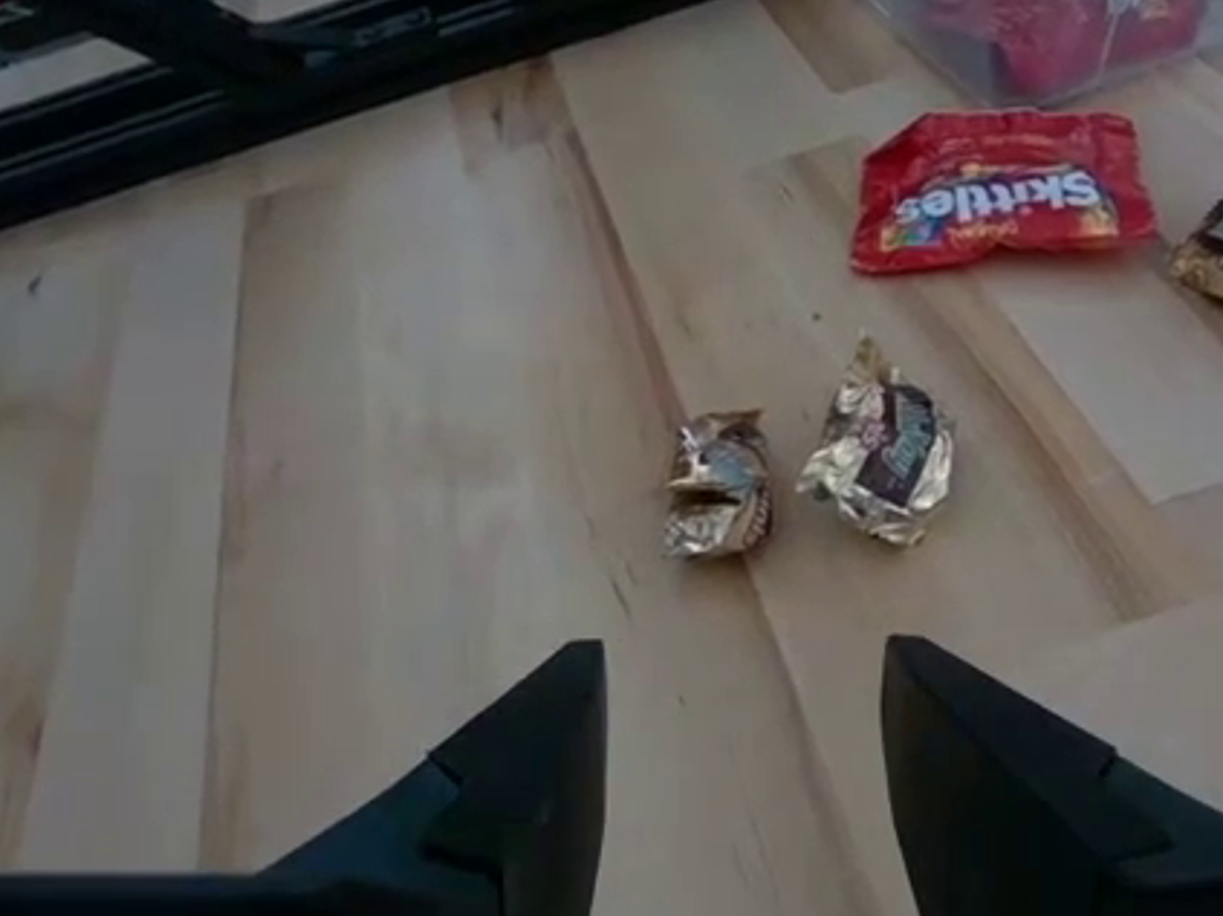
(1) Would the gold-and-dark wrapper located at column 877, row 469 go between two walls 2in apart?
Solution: Yes
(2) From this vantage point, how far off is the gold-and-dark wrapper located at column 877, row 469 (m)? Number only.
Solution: 0.216
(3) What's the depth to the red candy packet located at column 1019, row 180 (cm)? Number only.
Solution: 27.7
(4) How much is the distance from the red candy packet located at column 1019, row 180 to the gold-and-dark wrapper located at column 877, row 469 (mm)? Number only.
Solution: 123
